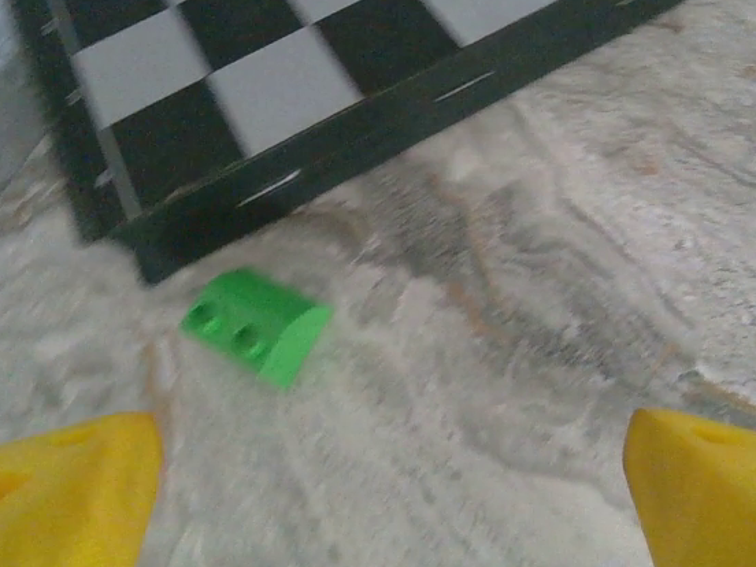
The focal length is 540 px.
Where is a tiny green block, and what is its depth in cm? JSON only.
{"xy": [256, 328], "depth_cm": 16.1}
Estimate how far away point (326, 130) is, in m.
0.180
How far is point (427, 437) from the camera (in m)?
0.171
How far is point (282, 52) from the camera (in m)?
0.189
